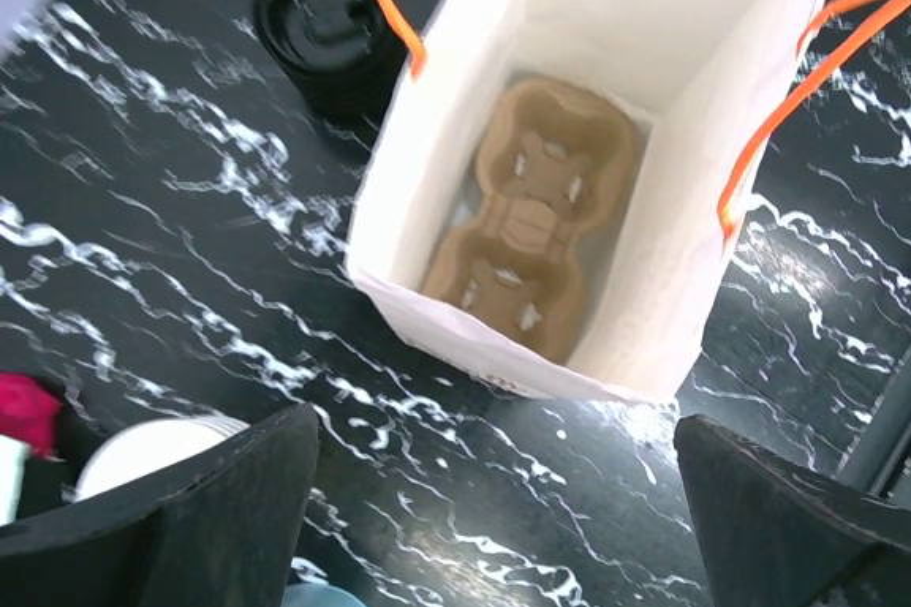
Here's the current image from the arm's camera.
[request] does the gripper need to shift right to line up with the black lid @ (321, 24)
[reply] No
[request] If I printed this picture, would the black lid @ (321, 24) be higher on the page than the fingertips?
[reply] Yes
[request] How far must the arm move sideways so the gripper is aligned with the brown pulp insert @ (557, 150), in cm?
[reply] 3.8 cm to the right
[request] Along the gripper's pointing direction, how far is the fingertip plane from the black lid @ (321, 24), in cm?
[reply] About 34.7 cm
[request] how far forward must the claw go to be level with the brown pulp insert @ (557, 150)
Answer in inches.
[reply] About 13.4 in
